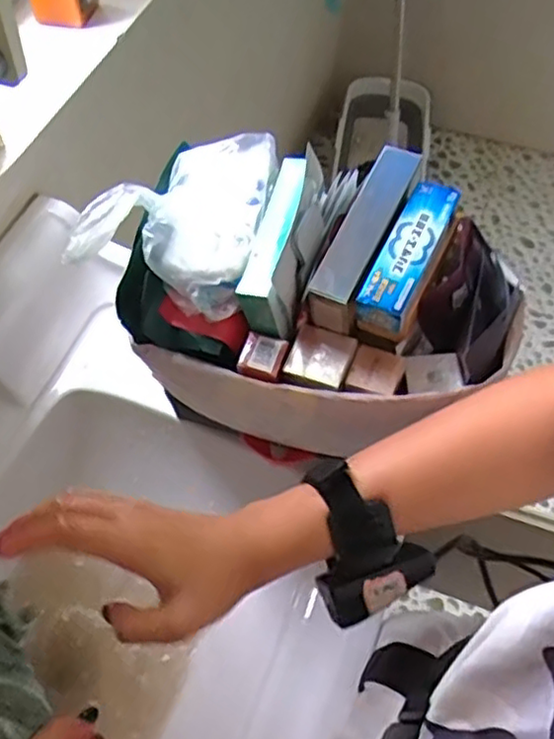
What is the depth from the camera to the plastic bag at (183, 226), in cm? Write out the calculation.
Edges: (267, 132), (192, 312)
True size parallel to the image plane ≈ 14.1 cm
Apparent size = sqrt((267 - 192)^2 + (312 - 132)^2) = 195 px
Focal length ≈ 650 px
Distance = focal length * true size / apparent size = 650 * 14.1 / 195 = 47.0 cm
